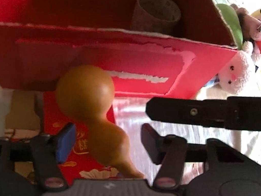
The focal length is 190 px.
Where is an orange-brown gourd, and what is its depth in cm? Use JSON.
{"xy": [84, 89], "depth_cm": 16.5}
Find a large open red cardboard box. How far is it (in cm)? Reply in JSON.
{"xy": [79, 54], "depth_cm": 18.3}
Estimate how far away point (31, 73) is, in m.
0.216
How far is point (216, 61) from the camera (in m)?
0.195
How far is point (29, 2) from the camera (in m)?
0.317
